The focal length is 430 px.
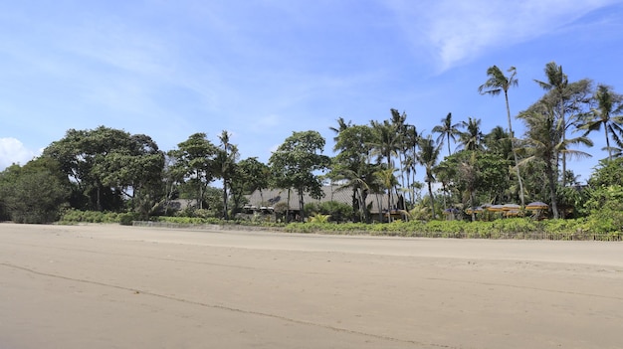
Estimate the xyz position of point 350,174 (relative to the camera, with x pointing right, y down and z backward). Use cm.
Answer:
(354, 0, -3894)

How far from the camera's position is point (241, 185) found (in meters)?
47.4

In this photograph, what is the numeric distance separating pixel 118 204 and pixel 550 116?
2090 inches

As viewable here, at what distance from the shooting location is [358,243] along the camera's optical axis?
75.3 ft

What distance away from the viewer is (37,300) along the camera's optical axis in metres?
7.94

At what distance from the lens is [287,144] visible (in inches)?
1657

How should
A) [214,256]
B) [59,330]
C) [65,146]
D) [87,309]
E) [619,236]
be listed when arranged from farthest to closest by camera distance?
1. [65,146]
2. [619,236]
3. [214,256]
4. [87,309]
5. [59,330]

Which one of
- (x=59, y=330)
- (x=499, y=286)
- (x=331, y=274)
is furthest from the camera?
(x=331, y=274)

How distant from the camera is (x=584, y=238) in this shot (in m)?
20.9

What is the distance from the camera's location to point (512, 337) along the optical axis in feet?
18.5

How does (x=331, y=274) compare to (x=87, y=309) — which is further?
(x=331, y=274)

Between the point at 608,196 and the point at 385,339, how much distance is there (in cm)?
2271

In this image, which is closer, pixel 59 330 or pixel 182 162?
pixel 59 330

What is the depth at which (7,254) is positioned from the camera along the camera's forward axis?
15.7 m

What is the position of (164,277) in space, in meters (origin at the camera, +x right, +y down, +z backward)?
(-3.58, 2.53, -10.55)

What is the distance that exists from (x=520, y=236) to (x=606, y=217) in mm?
3956

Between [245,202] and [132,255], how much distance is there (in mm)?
40958

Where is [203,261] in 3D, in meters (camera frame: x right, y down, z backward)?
(-3.45, 2.77, -13.83)

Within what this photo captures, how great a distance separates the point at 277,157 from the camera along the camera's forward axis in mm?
41781

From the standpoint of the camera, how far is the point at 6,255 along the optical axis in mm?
15320

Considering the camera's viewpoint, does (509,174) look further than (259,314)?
Yes

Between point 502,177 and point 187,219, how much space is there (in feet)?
101

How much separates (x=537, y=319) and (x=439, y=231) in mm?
20427
